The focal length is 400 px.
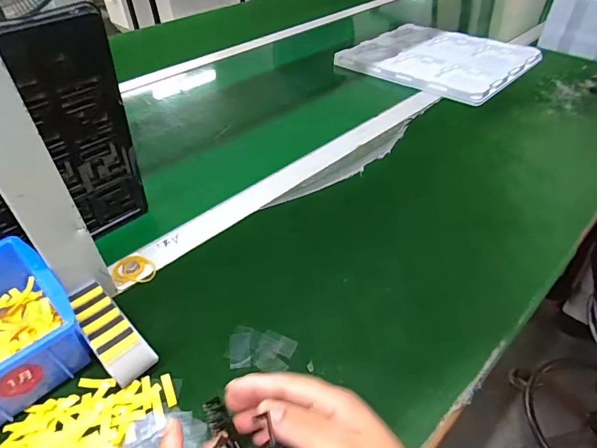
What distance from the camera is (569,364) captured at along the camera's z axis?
3.565 feet

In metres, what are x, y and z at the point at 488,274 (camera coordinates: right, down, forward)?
(0.189, 0.050, 0.400)

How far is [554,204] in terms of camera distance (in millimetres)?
460

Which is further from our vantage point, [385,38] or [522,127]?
[385,38]

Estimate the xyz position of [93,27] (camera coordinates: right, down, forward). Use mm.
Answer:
(-168, -161, 329)

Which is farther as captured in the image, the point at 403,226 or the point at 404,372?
the point at 403,226

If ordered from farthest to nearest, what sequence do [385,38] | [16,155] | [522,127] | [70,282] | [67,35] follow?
[385,38]
[522,127]
[70,282]
[67,35]
[16,155]

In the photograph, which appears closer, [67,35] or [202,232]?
[67,35]

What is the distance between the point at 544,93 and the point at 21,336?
80.3 centimetres

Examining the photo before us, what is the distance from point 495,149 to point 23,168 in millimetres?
567

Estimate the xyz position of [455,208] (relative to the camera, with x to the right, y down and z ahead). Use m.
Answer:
(0.187, -0.018, 0.479)

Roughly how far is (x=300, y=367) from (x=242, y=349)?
0.054 metres

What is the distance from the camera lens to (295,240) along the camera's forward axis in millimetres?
439

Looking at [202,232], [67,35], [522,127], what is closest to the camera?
[67,35]

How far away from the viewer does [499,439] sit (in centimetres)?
93.3

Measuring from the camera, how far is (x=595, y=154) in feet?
1.787

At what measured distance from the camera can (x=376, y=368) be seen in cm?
34.2

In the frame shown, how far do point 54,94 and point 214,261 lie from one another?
0.691 ft

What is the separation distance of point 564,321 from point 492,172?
77.1 cm

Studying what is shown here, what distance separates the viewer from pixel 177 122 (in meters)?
0.665

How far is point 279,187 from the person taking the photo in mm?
519

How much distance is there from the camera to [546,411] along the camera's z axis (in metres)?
0.909

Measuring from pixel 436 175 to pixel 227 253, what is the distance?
0.965 ft
